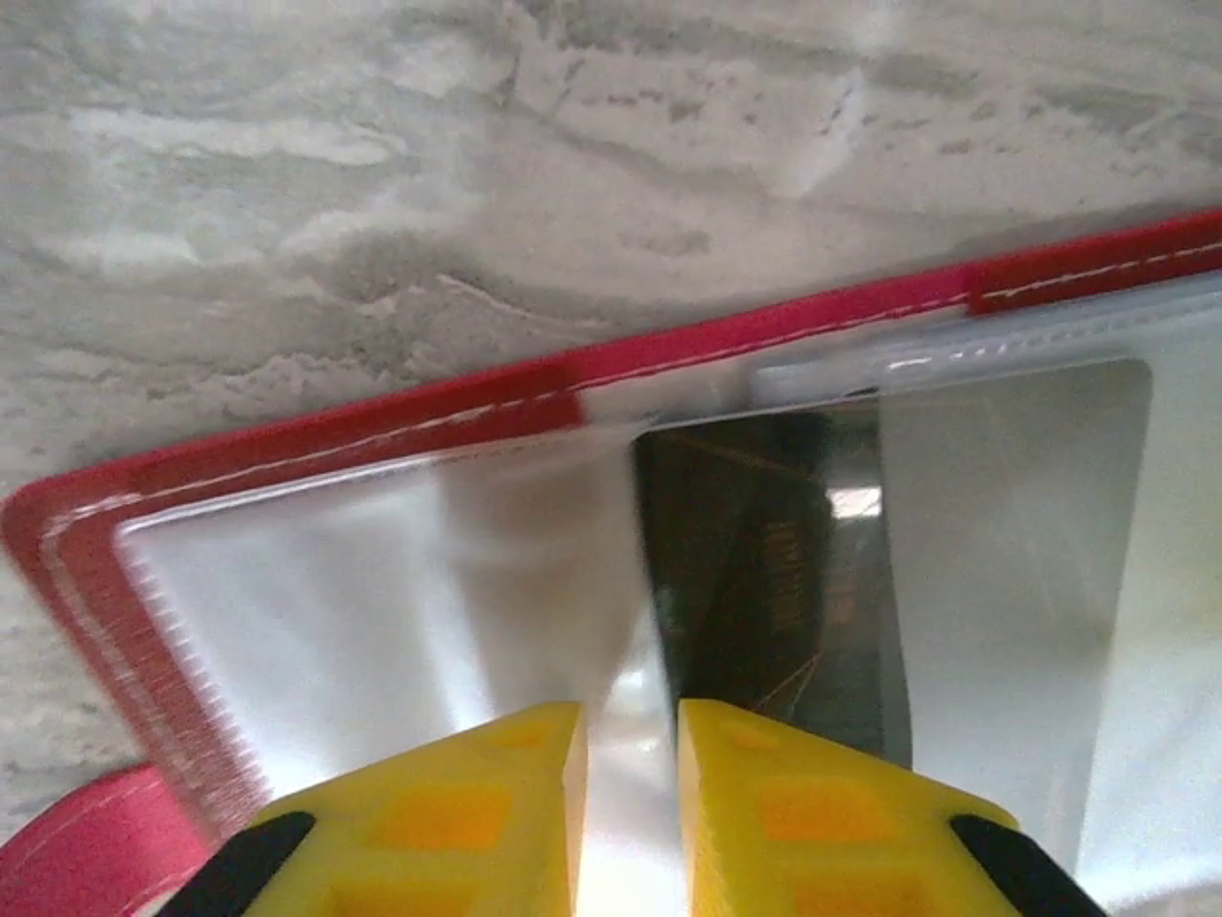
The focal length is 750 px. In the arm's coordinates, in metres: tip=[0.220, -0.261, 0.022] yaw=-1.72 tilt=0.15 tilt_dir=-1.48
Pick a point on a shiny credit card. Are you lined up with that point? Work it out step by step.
Shiny credit card: at (766, 574)
Spot straight below the gripper: (628, 732)
Error right in the image ~ 0.017 m
Error up in the image ~ 0.022 m
Image right, in the arm's axes = (cos(yaw), sin(yaw)) = (cos(-1.72), sin(-1.72)) = (-0.149, -0.989)
Image up, in the arm's axes = (-sin(yaw), cos(yaw)) = (0.989, -0.149)
Move = error right * image right + error up * image up = 0.017 * (-0.149, -0.989) + 0.022 * (0.989, -0.149) = (0.019, -0.020) m
Goal = tip + move = (0.220, -0.261) + (0.019, -0.020) = (0.239, -0.281) m
Length of the move = sqrt(0.019**2 + (-0.020)**2) = 0.028 m
Lined up (within 0.02 m)? 0.028 >= 0.02, so no
